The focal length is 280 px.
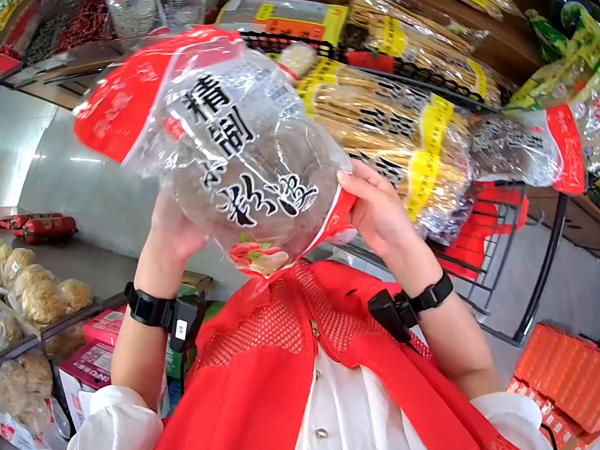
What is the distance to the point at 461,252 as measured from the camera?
1.815 feet

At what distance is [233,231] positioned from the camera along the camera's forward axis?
0.279 m

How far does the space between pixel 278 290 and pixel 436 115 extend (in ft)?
1.375

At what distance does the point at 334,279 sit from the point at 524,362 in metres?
1.913

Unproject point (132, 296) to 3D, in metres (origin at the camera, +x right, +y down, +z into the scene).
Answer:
(-0.198, 0.076, 0.275)

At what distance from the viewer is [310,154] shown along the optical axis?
280mm

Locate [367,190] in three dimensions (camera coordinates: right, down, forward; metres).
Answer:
(0.070, -0.037, 0.283)

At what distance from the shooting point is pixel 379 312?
0.294 m

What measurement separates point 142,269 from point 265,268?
0.470ft

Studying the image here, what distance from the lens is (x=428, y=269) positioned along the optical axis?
28.8cm

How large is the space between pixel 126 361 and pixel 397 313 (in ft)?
1.083

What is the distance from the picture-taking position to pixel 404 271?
297mm

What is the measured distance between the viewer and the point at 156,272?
27.8 centimetres

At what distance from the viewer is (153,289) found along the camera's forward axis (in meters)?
0.276

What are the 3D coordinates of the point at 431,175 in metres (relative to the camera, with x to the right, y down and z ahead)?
(0.221, -0.091, 0.432)

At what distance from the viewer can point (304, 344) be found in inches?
11.15

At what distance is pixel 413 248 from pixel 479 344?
0.154 meters
